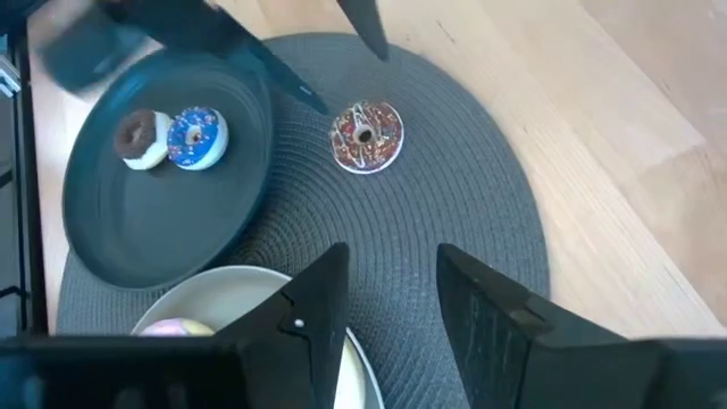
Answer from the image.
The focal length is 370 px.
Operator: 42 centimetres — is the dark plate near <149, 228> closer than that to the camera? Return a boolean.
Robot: true
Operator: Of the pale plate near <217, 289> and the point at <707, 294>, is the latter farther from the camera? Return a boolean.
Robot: false
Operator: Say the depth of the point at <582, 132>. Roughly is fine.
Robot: 21 centimetres
